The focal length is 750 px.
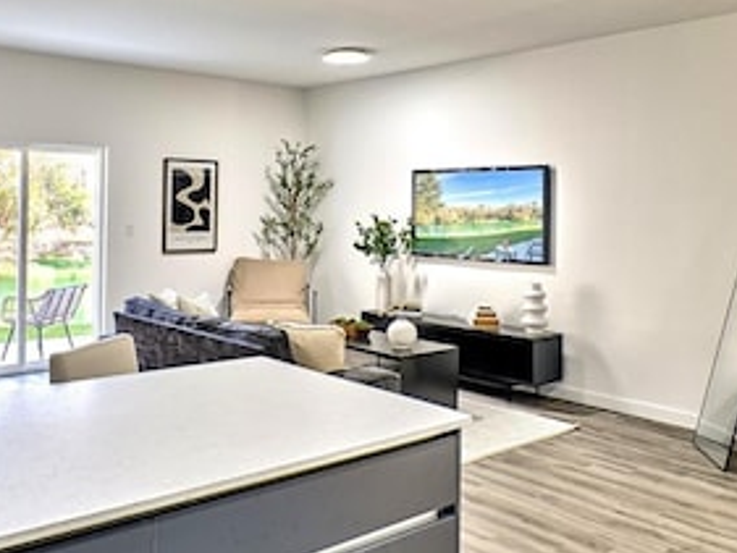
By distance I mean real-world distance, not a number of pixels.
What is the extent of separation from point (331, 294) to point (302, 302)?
660mm

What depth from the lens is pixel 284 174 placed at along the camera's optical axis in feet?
25.8

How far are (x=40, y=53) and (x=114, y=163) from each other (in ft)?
3.79

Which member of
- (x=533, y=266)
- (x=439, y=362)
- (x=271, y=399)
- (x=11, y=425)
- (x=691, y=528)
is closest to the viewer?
(x=11, y=425)

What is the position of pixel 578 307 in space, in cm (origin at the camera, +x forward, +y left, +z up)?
(605, -154, -21)

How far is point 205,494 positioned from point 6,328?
525 centimetres

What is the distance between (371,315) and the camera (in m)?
6.71

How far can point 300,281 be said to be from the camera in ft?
24.0

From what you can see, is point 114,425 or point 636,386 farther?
point 636,386

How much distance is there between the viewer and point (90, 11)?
455 centimetres

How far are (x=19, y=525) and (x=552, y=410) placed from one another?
5018 mm

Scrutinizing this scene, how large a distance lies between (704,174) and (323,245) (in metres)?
3.74

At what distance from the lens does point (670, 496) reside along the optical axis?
4225mm

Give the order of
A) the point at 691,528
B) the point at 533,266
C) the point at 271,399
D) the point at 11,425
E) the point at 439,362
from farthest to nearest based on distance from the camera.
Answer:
1. the point at 533,266
2. the point at 439,362
3. the point at 691,528
4. the point at 271,399
5. the point at 11,425

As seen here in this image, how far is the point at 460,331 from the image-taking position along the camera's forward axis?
612 centimetres

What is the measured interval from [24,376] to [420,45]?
4.19 meters

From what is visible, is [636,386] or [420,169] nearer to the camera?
[636,386]

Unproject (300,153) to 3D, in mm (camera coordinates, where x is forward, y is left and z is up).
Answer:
(7927, 751, 1325)

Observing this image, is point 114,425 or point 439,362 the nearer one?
point 114,425

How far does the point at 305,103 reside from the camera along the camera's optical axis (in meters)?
8.02

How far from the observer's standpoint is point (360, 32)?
537 cm

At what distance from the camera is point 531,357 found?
19.1 feet

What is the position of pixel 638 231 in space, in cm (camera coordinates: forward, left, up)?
(570, -188, 35)
